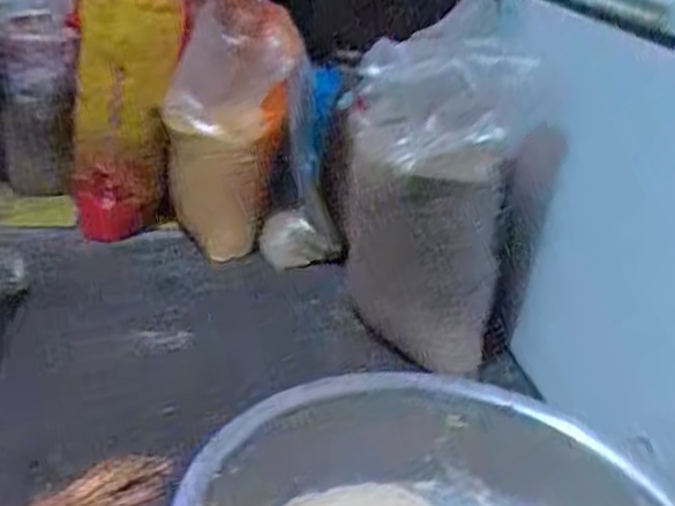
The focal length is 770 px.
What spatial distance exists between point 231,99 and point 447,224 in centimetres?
66.2

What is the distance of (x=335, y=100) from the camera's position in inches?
74.42

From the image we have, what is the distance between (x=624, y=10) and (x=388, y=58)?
0.440m

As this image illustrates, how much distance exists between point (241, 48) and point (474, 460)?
3.470ft

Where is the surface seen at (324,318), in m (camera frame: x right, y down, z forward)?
(-0.033, 0.168, 1.963)

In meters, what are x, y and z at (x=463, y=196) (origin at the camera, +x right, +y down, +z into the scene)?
(0.254, -0.114, 1.561)

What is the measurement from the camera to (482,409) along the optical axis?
99.6 centimetres

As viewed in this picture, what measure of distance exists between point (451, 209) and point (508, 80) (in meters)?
0.306

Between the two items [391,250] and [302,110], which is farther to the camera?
[302,110]

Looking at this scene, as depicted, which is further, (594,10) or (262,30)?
(262,30)

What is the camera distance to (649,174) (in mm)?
1649

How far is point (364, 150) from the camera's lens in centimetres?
171.5

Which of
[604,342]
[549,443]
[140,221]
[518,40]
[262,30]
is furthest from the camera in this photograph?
[140,221]

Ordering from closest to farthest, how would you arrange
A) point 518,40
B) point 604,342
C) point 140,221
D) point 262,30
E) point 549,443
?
point 549,443, point 518,40, point 262,30, point 604,342, point 140,221

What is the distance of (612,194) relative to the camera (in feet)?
5.405

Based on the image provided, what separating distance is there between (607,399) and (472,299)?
0.457m

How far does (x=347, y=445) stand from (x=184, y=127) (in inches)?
50.45

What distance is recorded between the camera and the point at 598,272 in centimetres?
174.3

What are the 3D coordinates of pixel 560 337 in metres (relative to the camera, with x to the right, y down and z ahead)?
(0.517, 0.196, 1.809)

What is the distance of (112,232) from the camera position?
2.344m

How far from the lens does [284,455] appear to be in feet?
3.029

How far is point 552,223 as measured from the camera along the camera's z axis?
5.405 feet

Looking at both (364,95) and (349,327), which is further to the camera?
(349,327)
